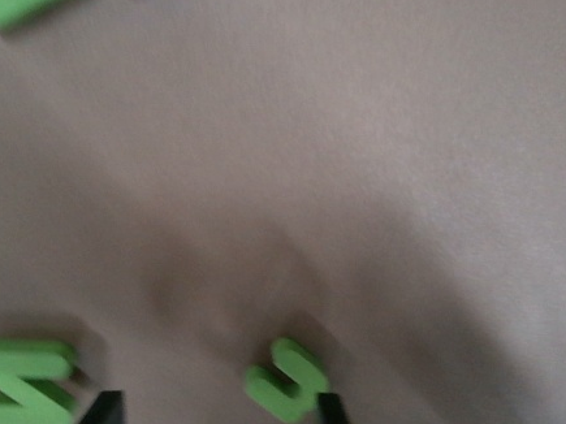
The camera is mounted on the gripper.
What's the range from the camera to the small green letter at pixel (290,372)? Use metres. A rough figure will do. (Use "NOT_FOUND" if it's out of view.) 0.16 metres.
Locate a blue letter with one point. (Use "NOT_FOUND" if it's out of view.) NOT_FOUND
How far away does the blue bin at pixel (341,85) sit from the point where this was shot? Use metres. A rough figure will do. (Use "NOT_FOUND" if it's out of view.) NOT_FOUND
